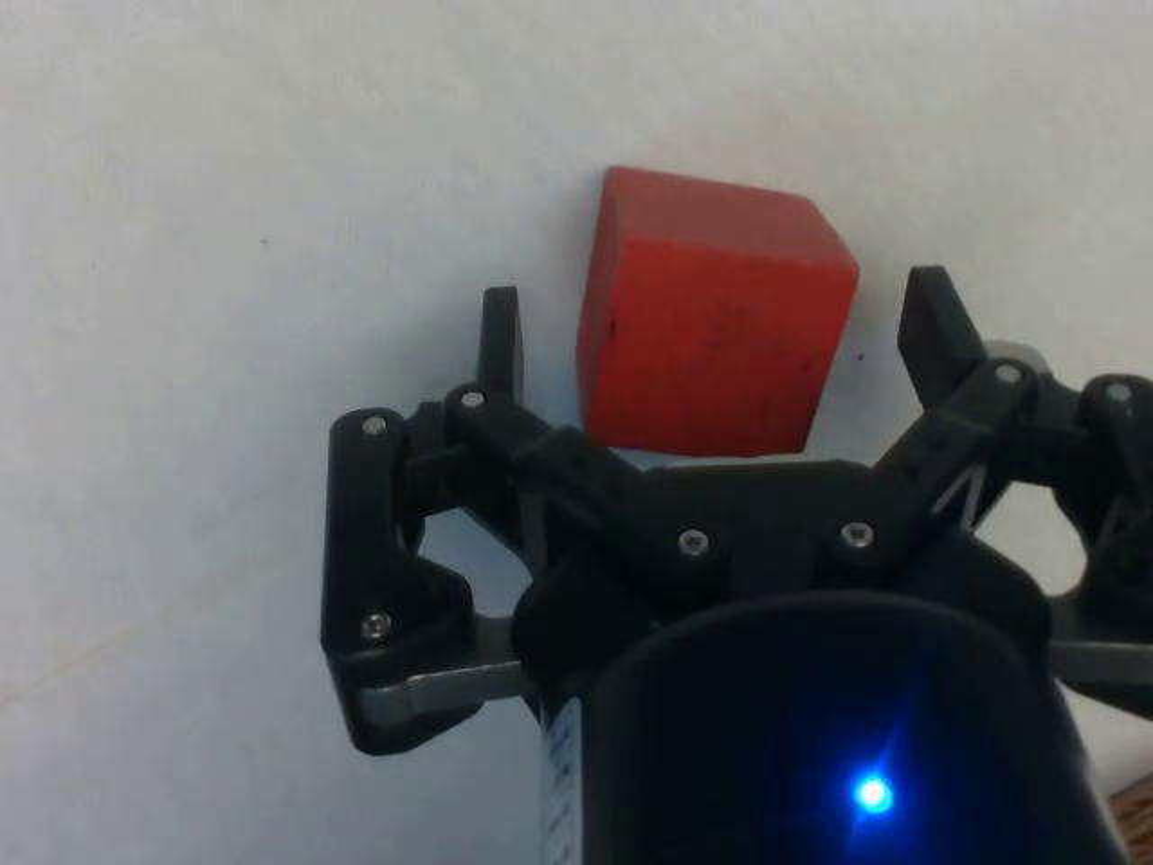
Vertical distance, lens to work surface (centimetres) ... 25.8
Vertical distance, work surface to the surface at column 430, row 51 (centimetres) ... 0.0
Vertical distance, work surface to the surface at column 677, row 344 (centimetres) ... 5.3
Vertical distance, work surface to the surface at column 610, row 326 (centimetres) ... 5.3
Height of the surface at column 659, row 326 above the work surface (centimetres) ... 5.3
